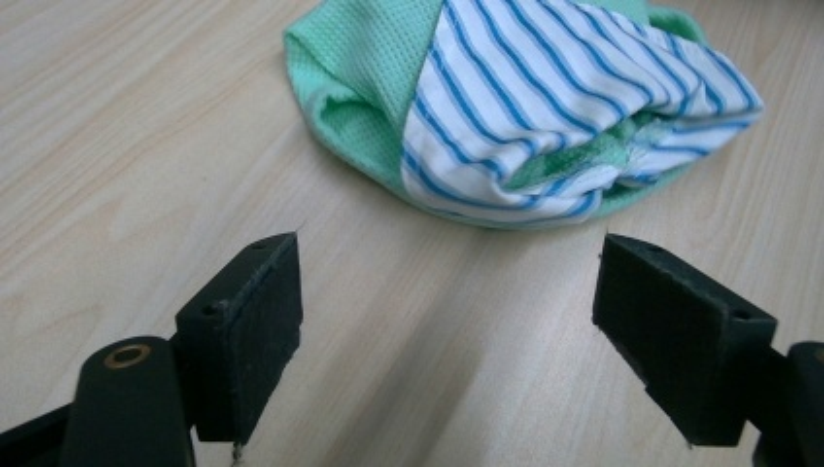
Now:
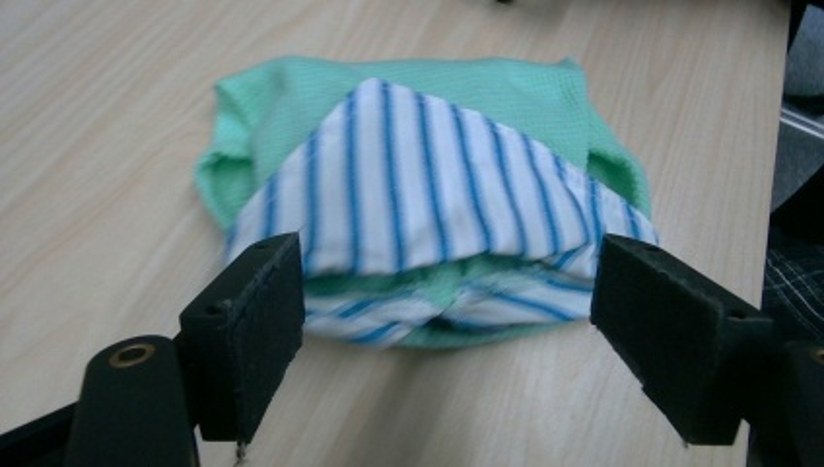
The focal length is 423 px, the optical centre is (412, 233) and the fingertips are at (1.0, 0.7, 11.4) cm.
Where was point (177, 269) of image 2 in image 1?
[283, 175]
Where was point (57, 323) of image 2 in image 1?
[163, 212]
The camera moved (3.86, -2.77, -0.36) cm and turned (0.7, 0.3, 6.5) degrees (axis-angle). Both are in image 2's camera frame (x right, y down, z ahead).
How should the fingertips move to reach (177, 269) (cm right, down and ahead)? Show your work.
Match in image 1: (283, 175)
Lens distortion: small
Corrected for the turn = (283, 175) rotated by (-0.7, -0.3, -6.5) degrees = (275, 195)
Shift in x = 275 - 177 = 98 px
Pixels from centre = 275 - 412 = -137 px
Depth = (focal length * move right - pixels from centre * move ahead) / shift = (423 * 3.86 - (-137) * (-0.36)) / 98 = (1632.78 - 49.32) / 98 = 1583.46 / 98 = 16.2 cm
Right of the camera = (x - centre x) * depth / focal length = (177 - 412) * 16.2 / 423 = -9.0 cm
Down from the camera = (y - centre y) * depth / focal length = (269 - 233) * 16.2 / 423 = 1.4 cm
Offset = (right, down, depth) - fingertips = (-9.0, 1.4, 16.2) - (1.0, 0.7, 11.4) = (-10.0, 0.7, 4.8) cm
Between the fingers? no
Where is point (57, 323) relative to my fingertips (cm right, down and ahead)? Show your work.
Match in image 1: (163, 212)
Lens distortion: small
Corrected for the turn = (163, 212) rotated by (-0.7, -0.3, -6.5) degrees = (160, 246)
Shift in x = 160 - 57 = 103 px
Pixels from centre = 160 - 412 = -252 px
Depth = (focal length * move right - pixels from centre * move ahead) / shift = (423 * 3.86 - (-252) * (-0.36)) / 103 = (1632.78 - 90.72) / 103 = 1542.06 / 103 = 15.0 cm
Right of the camera = (x - centre x) * depth / focal length = (57 - 412) * 15.0 / 423 = -12.6 cm
Down from the camera = (y - centre y) * depth / focal length = (323 - 233) * 15.0 / 423 = 3.2 cm
Offset = (right, down, depth) - fingertips = (-12.6, 3.2, 15.0) - (1.0, 0.7, 11.4) = (-13.6, 2.5, 3.6) cm
Between the fingers? no
